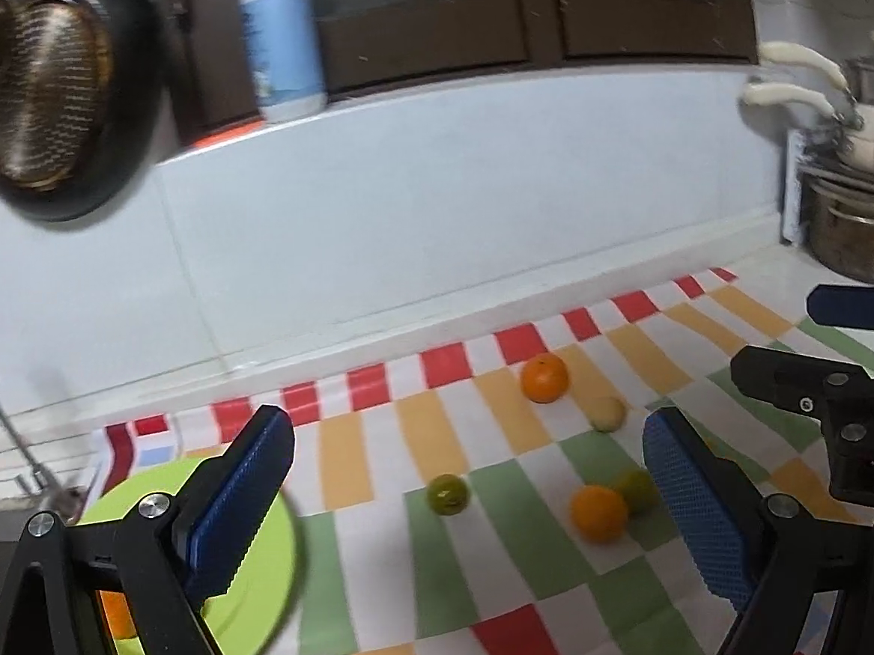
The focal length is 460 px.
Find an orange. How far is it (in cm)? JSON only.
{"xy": [546, 375], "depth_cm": 35.8}
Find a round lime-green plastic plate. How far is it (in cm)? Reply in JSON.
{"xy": [242, 618], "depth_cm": 19.3}
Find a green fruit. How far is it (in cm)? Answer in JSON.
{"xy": [445, 489], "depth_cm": 27.2}
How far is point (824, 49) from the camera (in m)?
0.479
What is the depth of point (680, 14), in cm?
47.6
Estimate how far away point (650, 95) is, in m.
0.431
